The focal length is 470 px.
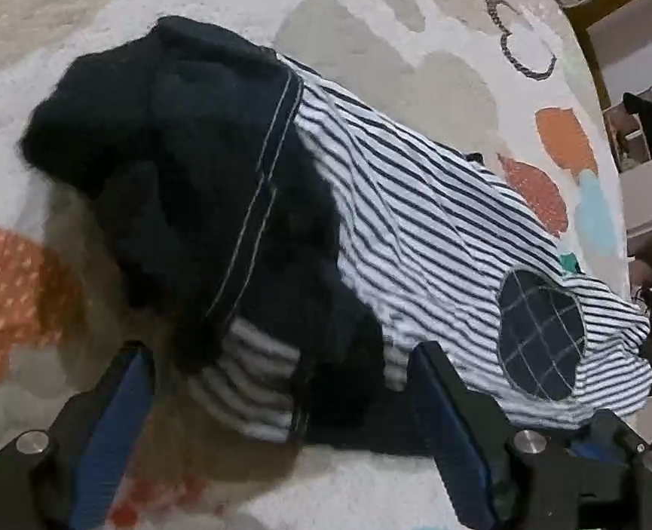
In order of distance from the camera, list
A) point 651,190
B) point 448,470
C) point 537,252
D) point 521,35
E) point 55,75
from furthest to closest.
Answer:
point 651,190 > point 521,35 > point 537,252 > point 55,75 > point 448,470

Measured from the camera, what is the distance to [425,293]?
208 mm

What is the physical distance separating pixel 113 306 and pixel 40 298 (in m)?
0.025

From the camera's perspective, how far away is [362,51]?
256mm

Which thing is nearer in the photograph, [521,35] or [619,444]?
[619,444]

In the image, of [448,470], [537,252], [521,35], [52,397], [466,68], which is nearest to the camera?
[448,470]

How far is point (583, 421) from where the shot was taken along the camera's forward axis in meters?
0.262

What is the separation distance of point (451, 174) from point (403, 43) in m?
0.114

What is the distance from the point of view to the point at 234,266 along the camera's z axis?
0.124 metres

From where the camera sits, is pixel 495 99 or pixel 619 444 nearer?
pixel 619 444

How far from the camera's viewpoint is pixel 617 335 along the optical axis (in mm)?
301

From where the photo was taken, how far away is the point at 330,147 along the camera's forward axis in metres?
0.165

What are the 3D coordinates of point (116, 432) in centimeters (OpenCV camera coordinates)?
(-4.3, 3.6, 8.5)

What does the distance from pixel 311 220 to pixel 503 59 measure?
13.44 inches

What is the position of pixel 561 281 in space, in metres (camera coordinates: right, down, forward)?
(0.157, 0.014, 0.281)

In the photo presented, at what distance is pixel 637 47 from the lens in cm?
217.8

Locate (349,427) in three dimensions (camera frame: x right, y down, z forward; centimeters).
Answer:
(1.0, 6.4, 17.5)

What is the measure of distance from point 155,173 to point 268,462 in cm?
11.1

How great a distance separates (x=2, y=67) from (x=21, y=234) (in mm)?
69

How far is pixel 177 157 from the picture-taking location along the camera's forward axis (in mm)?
119

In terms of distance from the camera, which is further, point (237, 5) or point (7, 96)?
point (237, 5)

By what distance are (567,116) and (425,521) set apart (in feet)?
1.343

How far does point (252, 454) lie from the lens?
6.28 inches
